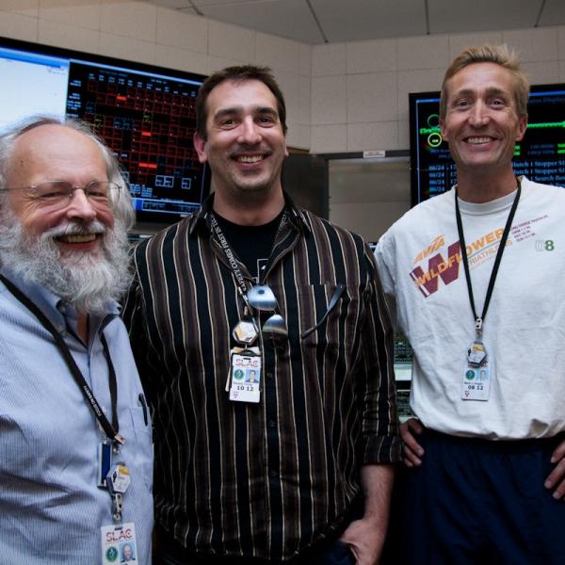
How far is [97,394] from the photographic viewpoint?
1.27 meters

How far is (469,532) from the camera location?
1.48 meters

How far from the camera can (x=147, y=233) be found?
11.1 feet

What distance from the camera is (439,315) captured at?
64.1 inches

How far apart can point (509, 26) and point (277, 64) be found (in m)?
1.41

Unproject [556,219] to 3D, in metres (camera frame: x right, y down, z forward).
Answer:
(0.70, -0.16, 1.60)

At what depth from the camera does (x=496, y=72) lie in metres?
1.67

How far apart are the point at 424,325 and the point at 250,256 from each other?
0.49 metres

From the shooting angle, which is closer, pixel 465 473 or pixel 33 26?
pixel 465 473

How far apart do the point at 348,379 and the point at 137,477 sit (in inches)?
21.4

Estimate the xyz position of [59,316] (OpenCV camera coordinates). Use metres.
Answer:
(-0.45, 0.07, 1.27)

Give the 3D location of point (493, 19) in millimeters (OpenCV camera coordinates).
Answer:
(1232, -1534, 3635)

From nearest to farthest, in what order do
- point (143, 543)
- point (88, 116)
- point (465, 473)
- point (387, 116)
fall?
point (143, 543) → point (465, 473) → point (88, 116) → point (387, 116)

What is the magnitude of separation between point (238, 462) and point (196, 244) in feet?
1.79

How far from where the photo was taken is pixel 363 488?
157 cm

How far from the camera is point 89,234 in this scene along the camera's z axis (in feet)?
4.61

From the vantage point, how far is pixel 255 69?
66.9 inches

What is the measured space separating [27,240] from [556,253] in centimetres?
124

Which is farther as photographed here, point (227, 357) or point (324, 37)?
point (324, 37)

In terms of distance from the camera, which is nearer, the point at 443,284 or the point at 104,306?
the point at 104,306

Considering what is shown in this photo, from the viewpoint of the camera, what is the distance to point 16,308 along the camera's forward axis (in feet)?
3.94

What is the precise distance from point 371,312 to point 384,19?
263cm

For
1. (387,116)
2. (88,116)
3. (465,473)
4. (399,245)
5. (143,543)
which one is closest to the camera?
(143,543)
